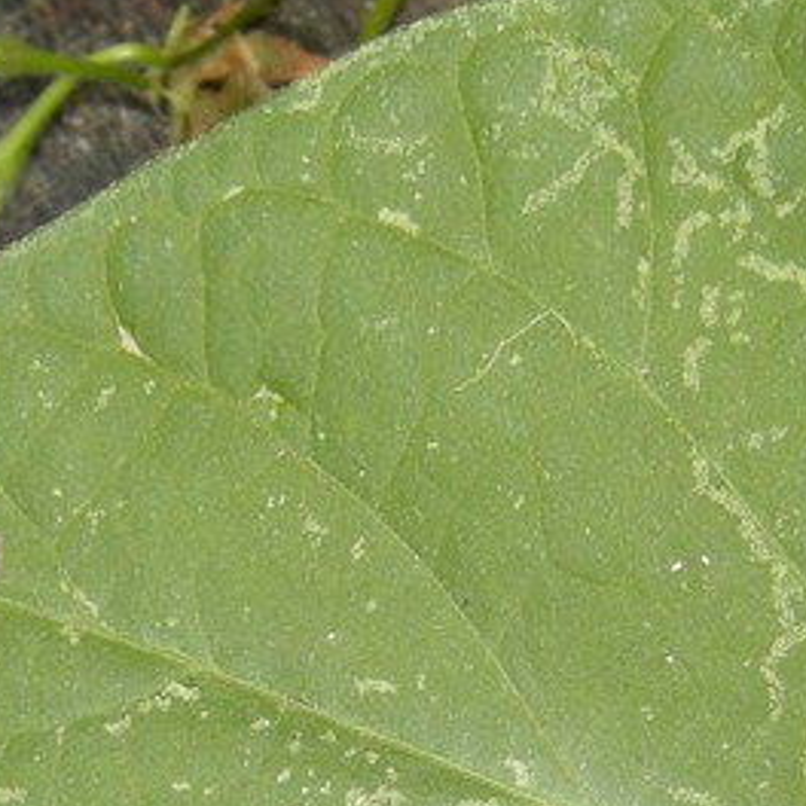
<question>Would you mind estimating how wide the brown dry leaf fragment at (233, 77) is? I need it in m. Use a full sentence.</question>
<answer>The real width of the brown dry leaf fragment at (233, 77) is roughly 0.007 metres.</answer>
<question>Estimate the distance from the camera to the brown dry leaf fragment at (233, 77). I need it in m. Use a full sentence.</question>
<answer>Measured from the camera, the brown dry leaf fragment at (233, 77) is 0.280 metres away.</answer>
